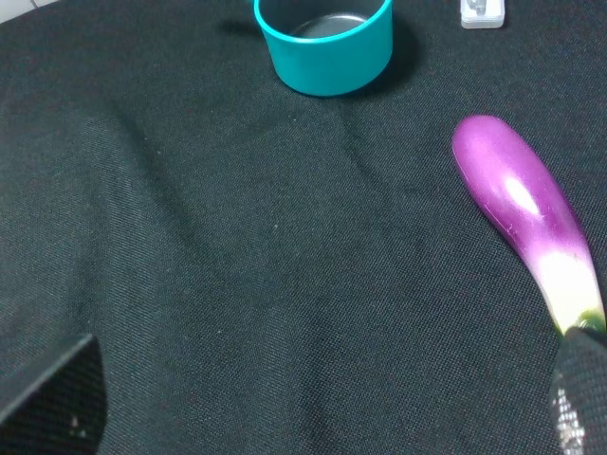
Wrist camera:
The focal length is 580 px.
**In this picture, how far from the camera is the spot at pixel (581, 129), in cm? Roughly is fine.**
About 44 cm

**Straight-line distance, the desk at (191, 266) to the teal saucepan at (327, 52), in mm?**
About 194 mm

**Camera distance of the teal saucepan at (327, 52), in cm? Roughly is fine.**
About 45 cm

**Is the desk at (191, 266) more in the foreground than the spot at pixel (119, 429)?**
No

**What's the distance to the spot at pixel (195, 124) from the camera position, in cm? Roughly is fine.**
About 49 cm

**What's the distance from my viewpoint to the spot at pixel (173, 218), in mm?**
About 441 mm

